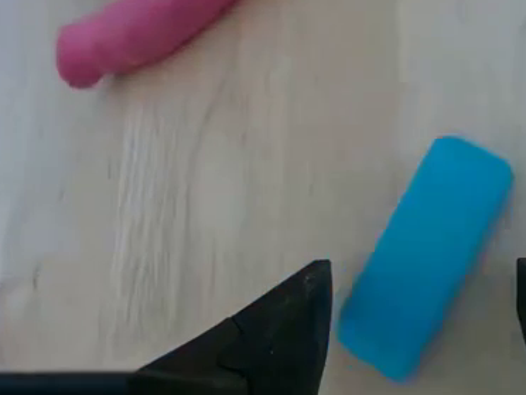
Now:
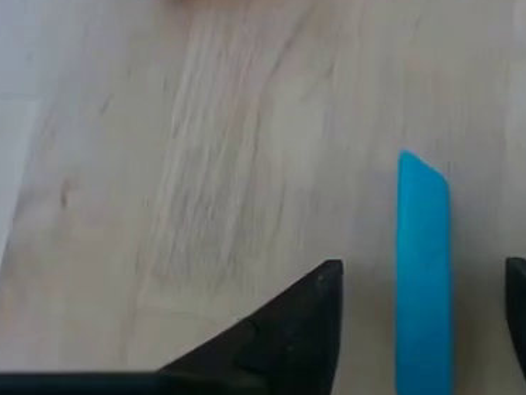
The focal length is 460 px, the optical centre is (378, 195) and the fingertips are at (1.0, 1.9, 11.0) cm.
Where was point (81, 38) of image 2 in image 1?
[35, 139]
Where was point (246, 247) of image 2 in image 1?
[188, 308]
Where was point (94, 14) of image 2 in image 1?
[43, 116]
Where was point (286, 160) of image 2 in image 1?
[215, 224]
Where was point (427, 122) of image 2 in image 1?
[333, 168]
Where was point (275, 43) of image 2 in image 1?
[195, 117]
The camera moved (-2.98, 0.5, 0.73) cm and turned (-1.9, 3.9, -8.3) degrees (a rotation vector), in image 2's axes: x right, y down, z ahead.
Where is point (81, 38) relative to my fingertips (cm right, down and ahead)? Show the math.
Same point in image 1: (35, 139)
Lens distortion: small
Without the rotation = (35, 139) rotated by (1.9, -3.9, 8.3) degrees = (-5, 65)
Shift in x = -5 - 81 = -86 px
Pixels from centre = -5 - 378 = -383 px
Depth = (focal length * move right - pixels from centre * move ahead) / shift = (460 * (-2.98) - (-383) * 0.73) / (-86) = (-1370.8 - (-279.59)) / (-86) = -1091.21 / (-86) = 12.7 cm
Right of the camera = (x - centre x) * depth / focal length = (81 - 378) * 12.7 / 460 = -8.2 cm
Down from the camera = (y - centre y) * depth / focal length = (38 - 195) * 12.7 / 460 = -4.3 cm
Offset = (right, down, depth) - fingertips = (-8.2, -4.3, 12.7) - (1.0, 1.9, 11.0) = (-9.2, -6.2, 1.7) cm
Between the fingers? no
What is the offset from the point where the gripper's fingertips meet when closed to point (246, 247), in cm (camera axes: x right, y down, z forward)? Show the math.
Same point in image 1: (188, 308)
Lens distortion: small
Without the rotation = (188, 308) rotated by (1.9, -3.9, 8.3) degrees = (138, 264)
Shift in x = 138 - 246 = -108 px
Pixels from centre = 138 - 378 = -240 px
Depth = (focal length * move right - pixels from centre * move ahead) / shift = (460 * (-2.98) - (-240) * 0.73) / (-108) = (-1370.8 - (-175.2)) / (-108) = -1195.6 / (-108) = 11.1 cm
Right of the camera = (x - centre x) * depth / focal length = (246 - 378) * 11.1 / 460 = -3.2 cm
Down from the camera = (y - centre y) * depth / focal length = (247 - 195) * 11.1 / 460 = 1.3 cm
Offset = (right, down, depth) - fingertips = (-3.2, 1.3, 11.1) - (1.0, 1.9, 11.0) = (-4.2, -0.6, 0.1) cm
Between the fingers? maybe
